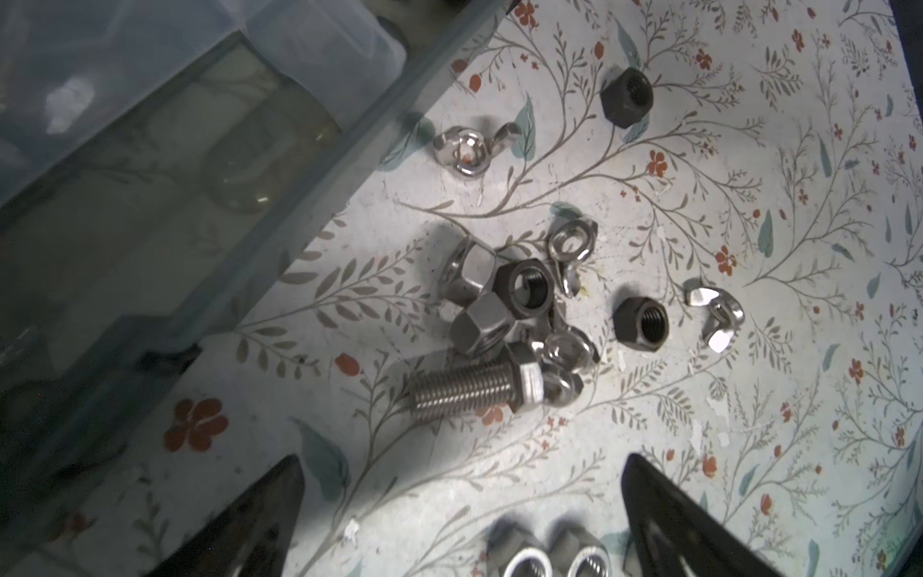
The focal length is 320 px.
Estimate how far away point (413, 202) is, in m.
0.133
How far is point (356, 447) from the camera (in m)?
0.118
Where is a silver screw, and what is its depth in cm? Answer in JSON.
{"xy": [447, 393], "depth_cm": 11.7}
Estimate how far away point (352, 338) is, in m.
0.120
